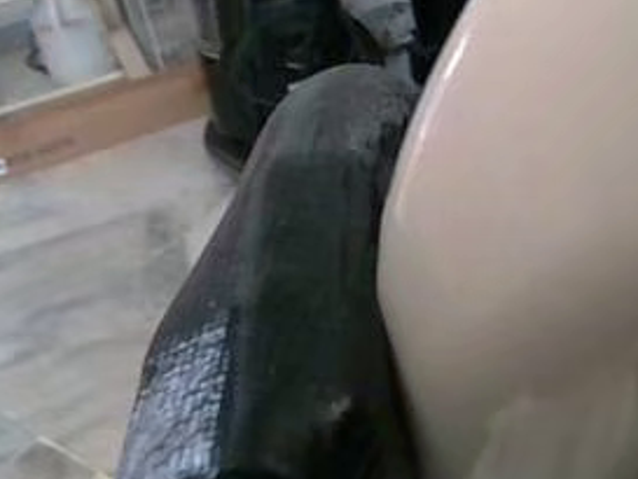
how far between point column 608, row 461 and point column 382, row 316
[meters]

Close to 0.020 meters.

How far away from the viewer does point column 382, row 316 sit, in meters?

Looks like 0.066 meters.

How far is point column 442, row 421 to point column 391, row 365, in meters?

approx 0.005 meters

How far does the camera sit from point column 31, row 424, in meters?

Close to 1.270 meters.

